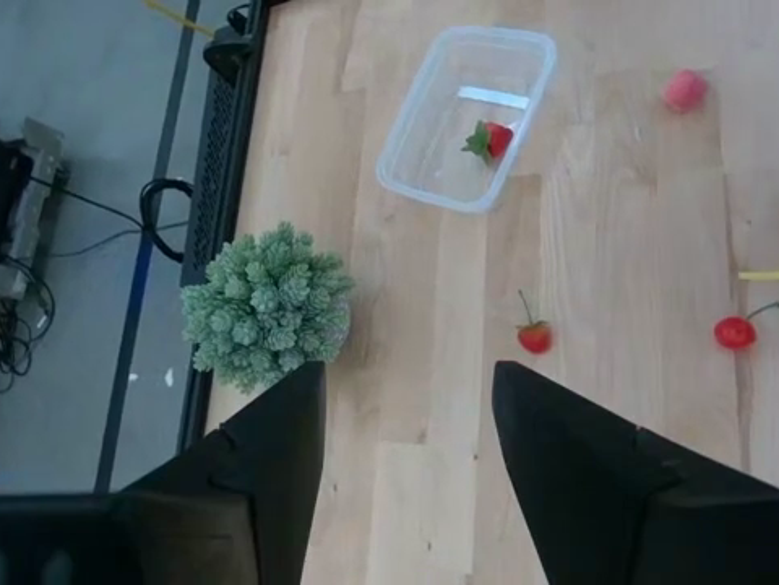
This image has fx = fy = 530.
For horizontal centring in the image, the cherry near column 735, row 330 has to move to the left.
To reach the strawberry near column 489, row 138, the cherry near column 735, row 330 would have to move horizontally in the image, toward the left.
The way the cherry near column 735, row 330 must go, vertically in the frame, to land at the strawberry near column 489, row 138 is up.
